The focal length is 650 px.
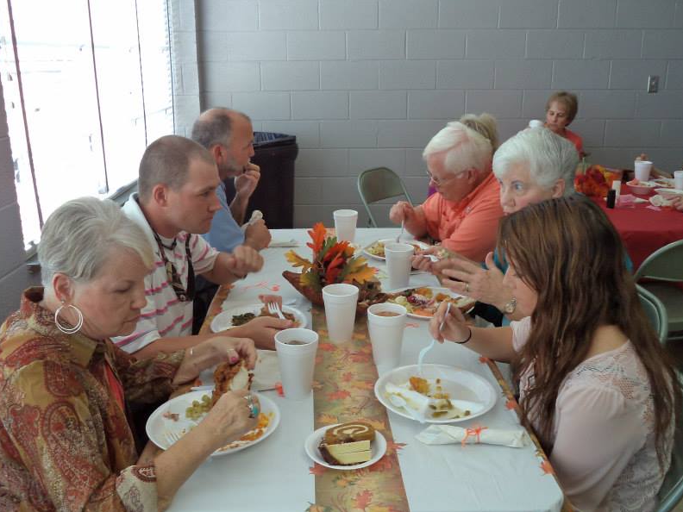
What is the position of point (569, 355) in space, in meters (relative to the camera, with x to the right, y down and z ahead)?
(0.47, 0.21, 1.35)

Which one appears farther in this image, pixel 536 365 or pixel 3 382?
pixel 536 365

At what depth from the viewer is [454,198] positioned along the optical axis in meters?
2.85

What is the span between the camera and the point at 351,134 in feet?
16.7

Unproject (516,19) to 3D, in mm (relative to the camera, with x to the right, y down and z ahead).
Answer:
(1309, -1766, 4856)

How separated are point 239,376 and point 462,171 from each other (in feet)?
5.24

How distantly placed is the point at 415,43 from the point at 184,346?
12.5 feet

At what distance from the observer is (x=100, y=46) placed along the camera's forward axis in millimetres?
3412

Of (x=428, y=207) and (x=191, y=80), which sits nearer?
(x=428, y=207)

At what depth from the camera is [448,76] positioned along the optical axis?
4.96 m

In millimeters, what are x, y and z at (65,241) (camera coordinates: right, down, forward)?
(-517, -27, 1213)

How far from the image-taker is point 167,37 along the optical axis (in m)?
4.78

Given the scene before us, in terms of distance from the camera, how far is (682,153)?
5.17 meters

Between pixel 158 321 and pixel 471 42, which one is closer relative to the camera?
pixel 158 321

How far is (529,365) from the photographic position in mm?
1510

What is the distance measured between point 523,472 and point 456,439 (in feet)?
0.47

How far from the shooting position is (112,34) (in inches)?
142

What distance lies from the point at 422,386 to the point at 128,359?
727 millimetres

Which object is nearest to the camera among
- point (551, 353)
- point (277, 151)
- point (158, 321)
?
point (551, 353)

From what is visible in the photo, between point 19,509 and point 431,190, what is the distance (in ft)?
11.1

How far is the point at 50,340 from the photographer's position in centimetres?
118

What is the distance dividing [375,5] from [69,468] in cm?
439

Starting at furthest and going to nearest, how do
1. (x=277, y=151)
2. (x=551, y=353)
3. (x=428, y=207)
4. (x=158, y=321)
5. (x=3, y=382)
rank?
(x=277, y=151), (x=428, y=207), (x=158, y=321), (x=551, y=353), (x=3, y=382)
